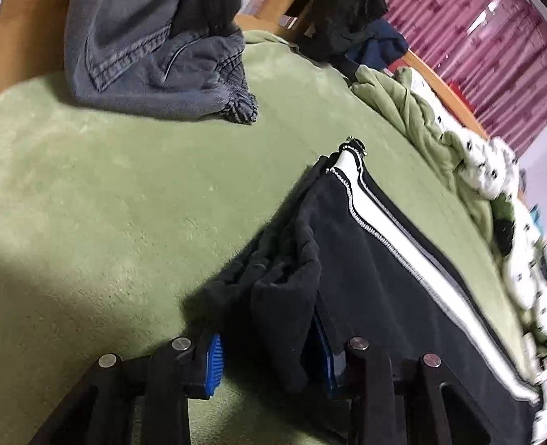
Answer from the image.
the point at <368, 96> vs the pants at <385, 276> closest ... The pants at <385, 276>
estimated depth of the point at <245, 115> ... 0.199 metres
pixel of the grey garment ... <157, 43>
